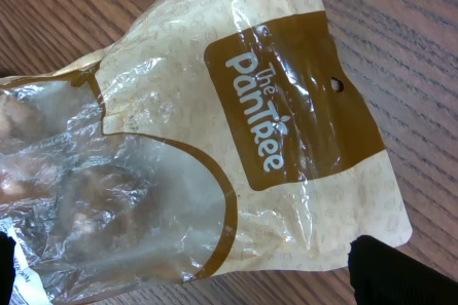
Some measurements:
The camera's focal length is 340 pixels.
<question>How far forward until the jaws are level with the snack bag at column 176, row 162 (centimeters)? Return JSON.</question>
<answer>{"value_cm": 5.1}</answer>
